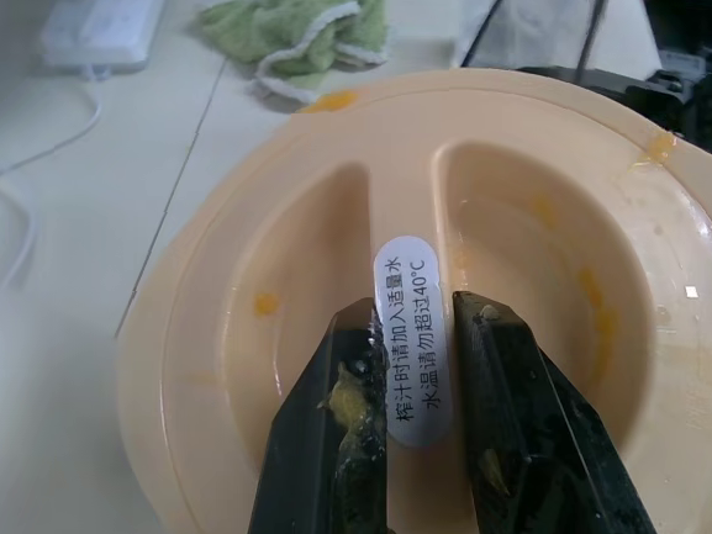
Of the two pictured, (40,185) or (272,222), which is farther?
(40,185)

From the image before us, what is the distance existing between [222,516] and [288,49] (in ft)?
1.20

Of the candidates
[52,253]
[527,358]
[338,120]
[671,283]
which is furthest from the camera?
[52,253]

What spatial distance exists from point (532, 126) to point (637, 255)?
0.121 ft

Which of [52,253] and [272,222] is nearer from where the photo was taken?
[272,222]

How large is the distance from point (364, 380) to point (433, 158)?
57 mm

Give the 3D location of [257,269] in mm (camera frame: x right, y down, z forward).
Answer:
(-23, 1, 113)

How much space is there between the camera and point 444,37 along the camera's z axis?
44.1 cm

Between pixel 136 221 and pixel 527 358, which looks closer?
pixel 527 358

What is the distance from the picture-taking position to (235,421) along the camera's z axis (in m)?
0.10

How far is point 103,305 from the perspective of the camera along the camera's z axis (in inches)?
12.17

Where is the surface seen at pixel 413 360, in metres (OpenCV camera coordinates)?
(0.011, 0.017, 0.088)

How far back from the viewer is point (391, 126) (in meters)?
0.12

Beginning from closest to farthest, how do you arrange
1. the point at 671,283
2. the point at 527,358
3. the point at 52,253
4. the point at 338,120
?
the point at 527,358 → the point at 671,283 → the point at 338,120 → the point at 52,253

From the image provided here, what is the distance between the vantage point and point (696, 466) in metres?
0.08

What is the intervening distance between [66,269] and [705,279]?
348mm

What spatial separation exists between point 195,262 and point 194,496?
0.05 m

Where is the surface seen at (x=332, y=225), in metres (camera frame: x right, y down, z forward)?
(-0.006, -0.010, 0.119)

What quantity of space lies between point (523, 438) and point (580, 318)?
0.06 m

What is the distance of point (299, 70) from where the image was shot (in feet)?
1.29

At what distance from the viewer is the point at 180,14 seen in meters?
0.46

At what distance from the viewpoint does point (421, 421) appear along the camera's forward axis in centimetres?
8.5

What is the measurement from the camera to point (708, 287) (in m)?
0.09
